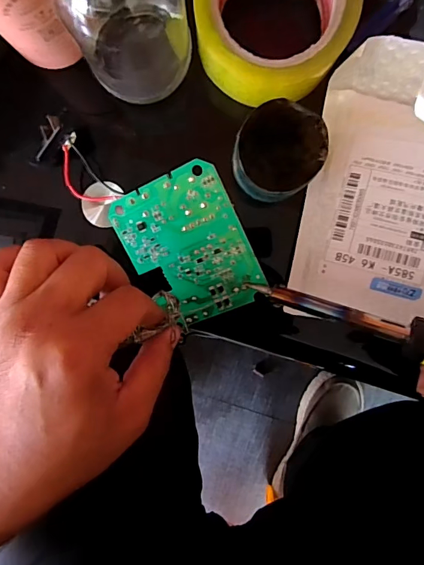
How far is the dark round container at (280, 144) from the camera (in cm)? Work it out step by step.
Endpoints: (279, 98), (279, 202)
Physical size ≈ 7.1 cm
Size in the image = 202 - 98 = 104 px
Focal length ≈ 410 px
Depth = focal length × physical size / size in the image = 410 × 7.1 / 104 = 28.0 cm
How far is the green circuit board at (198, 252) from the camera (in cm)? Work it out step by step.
Endpoints: (155, 179), (221, 313)
Physical size ≈ 10.2 cm
Size in the image = √((221 - 155)² + (313 - 179)²) = 149 px
Depth = focal length × physical size / size in the image = 410 × 10.2 / 149 = 28.1 cm
